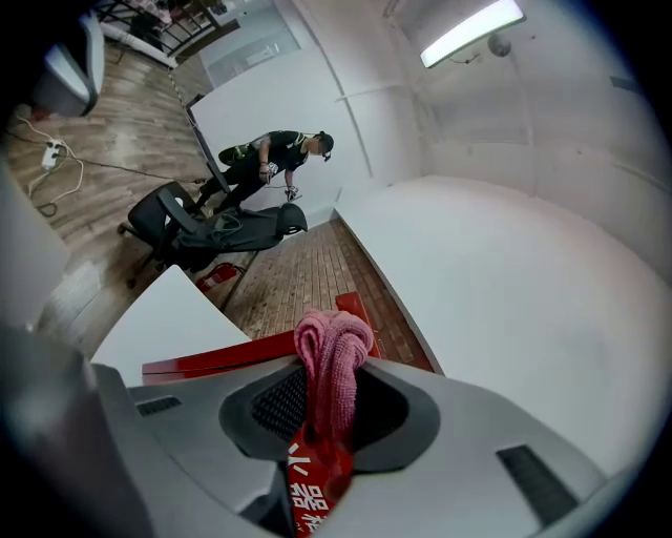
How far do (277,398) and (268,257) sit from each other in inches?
84.46

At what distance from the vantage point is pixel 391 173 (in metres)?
2.244

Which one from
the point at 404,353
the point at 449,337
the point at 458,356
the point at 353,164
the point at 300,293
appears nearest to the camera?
the point at 458,356

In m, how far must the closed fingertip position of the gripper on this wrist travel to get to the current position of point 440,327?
0.507

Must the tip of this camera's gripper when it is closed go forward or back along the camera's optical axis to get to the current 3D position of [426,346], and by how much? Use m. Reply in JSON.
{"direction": "forward", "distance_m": 0.332}

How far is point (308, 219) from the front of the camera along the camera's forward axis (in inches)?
94.08

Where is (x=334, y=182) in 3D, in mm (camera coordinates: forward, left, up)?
(2215, -32, 1426)

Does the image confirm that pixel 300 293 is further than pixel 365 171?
No

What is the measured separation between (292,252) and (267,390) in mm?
1850

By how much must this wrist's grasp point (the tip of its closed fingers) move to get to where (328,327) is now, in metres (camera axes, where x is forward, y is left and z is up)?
(-0.018, -0.005, 0.023)

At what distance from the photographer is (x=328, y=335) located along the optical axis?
0.280 feet

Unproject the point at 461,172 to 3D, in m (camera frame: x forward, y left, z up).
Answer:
(1.606, -1.787, 1.424)

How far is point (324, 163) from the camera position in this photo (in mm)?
2043

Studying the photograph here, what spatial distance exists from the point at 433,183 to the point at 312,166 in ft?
5.669

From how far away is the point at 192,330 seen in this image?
1.330 feet

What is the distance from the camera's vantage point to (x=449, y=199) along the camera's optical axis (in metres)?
1.197

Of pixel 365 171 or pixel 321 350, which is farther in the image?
pixel 365 171

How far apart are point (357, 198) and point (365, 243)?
1.660 metres

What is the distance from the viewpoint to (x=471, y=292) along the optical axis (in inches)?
18.83

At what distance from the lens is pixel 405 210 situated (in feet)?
4.237

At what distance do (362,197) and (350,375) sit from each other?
259.3cm

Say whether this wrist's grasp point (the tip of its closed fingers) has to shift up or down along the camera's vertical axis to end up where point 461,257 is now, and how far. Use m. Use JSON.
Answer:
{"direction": "up", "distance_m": 0.137}

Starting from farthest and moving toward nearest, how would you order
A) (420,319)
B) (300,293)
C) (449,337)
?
(300,293) → (420,319) → (449,337)

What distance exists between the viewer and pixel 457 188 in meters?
1.360

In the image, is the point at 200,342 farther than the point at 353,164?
No

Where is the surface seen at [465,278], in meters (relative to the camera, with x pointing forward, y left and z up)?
(0.534, -0.542, -0.013)

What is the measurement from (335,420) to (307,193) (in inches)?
101.72
